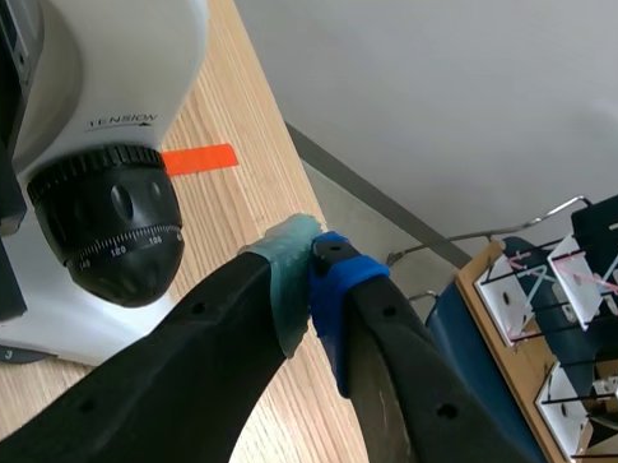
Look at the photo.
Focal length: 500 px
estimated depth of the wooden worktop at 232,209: 411 millimeters.
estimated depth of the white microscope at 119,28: 147 millimeters.
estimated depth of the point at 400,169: 1400 millimeters.
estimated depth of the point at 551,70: 1014 millimeters.
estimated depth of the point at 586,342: 1127 millimeters.
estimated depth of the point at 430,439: 60 millimeters.
